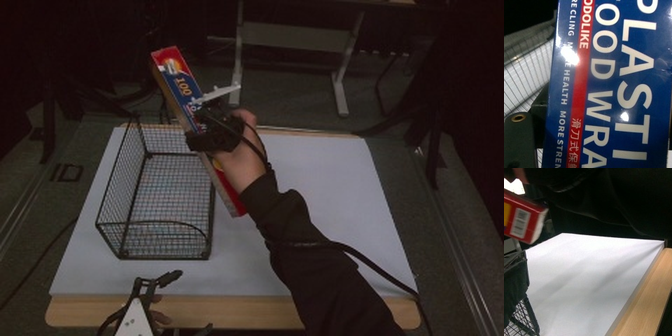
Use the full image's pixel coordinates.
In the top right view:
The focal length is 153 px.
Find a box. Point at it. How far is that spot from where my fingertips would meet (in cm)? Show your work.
Where the fingertips would meet: at (597, 92), depth ≈ 11.2 cm
Box: at (612, 84), depth ≈ 5.8 cm
Ahead = object depth - fingertip depth = 5.8 - 11.2 = -5.4 cm
Right of the fingertips ≈ 0.2 cm
Down from the fingertips ≈ -0.6 cm
Total distance = √(ahead² + right² + down²) = √((-5.4)² + 0.2² + (-0.6)²) = 5.4 cm
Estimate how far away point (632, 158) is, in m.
0.06
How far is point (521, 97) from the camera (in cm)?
37.0
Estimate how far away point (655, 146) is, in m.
0.06
